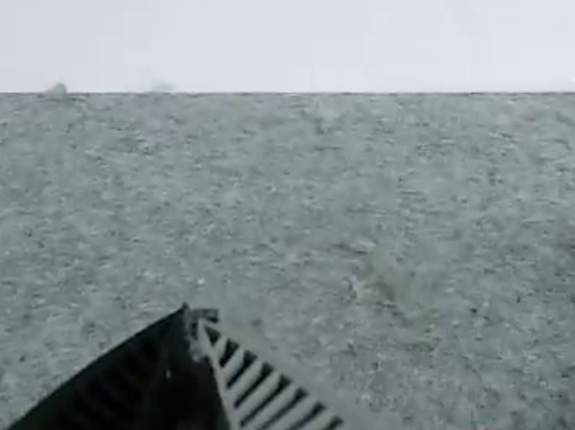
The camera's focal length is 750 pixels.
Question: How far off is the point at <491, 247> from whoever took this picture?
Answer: Approx. 0.361 m.

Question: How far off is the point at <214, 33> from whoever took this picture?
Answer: Approx. 0.449 m.

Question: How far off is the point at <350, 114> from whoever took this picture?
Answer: Approx. 0.457 m.

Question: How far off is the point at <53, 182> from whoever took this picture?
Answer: Approx. 0.363 m.

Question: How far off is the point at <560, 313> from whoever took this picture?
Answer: Approx. 0.327 m.

